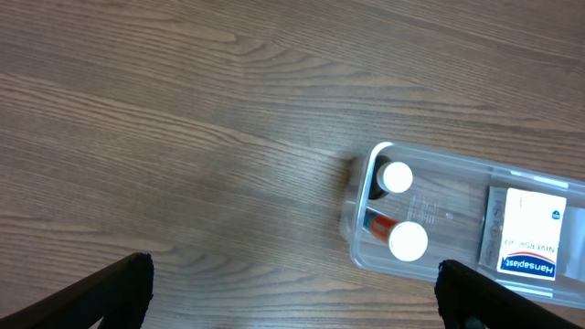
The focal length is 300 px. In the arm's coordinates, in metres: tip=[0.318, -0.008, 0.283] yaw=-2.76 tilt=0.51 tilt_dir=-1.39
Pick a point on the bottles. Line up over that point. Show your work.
Bottles: pixel (408, 241)
Going straight down, the gripper lands at: (267, 201)
Gap right in the picture: about 0.118 m
Gap up in the picture: about -0.024 m
Picture right, in the arm's axes = (cos(yaw), sin(yaw)) = (cos(-2.76), sin(-2.76)) = (-0.928, -0.372)
Picture up, in the arm's axes = (-sin(yaw), cos(yaw)) = (0.372, -0.928)
Move = gap right * picture right + gap up * picture up = 0.118 * (-0.928, -0.372) + (-0.024) * (0.372, -0.928) = (-0.118, -0.022) m
Goal = tip + move = (0.318, -0.008) + (-0.118, -0.022) = (0.200, -0.030) m
Distance to move = sqrt((-0.118)^2 + (-0.022)^2) = 0.120 m
Lined up before moving (within 0.02 m)? 0.120 >= 0.02, so no
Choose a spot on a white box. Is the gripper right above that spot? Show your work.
White box: pixel (530, 242)
Going straight down, the gripper lands at: (267, 201)
Gap right in the picture: about 0.331 m
Gap up in the picture: about -0.049 m
Picture right, in the arm's axes = (cos(yaw), sin(yaw)) = (cos(-2.76), sin(-2.76)) = (-0.928, -0.372)
Picture up, in the arm's axes = (-sin(yaw), cos(yaw)) = (0.372, -0.928)
Move = gap right * picture right + gap up * picture up = 0.331 * (-0.928, -0.372) + (-0.049) * (0.372, -0.928) = (-0.325, -0.078) m
Goal = tip + move = (0.318, -0.008) + (-0.325, -0.078) = (-0.007, -0.086) m
Distance to move = sqrt((-0.325)^2 + (-0.078)^2) = 0.334 m
Lined up (within 0.02 m)? 0.334 >= 0.02, so no
